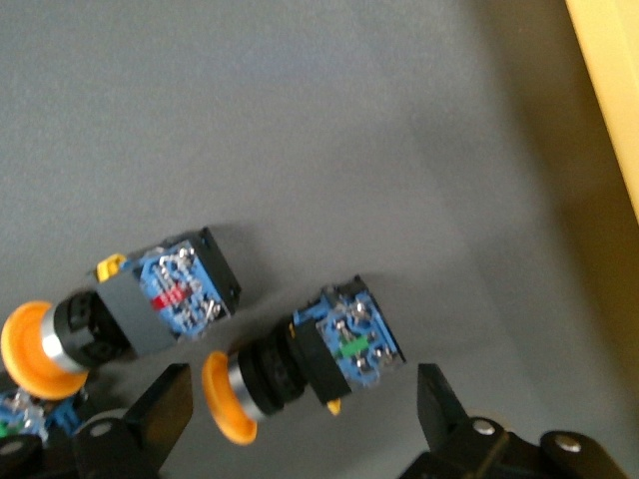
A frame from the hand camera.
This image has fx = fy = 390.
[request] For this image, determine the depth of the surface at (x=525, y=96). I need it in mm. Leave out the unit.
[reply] 163
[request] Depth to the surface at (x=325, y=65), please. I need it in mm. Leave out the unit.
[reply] 155
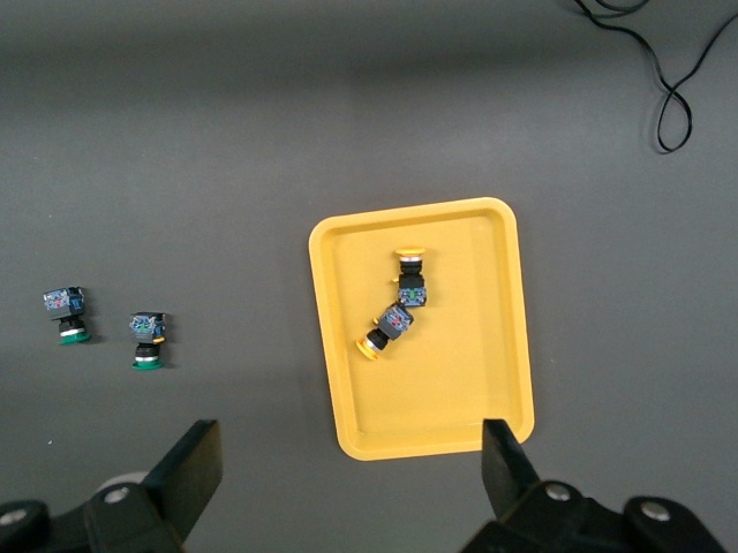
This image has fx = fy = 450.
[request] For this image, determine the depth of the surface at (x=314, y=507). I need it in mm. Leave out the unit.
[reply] 658
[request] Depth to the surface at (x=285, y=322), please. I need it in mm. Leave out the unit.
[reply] 627
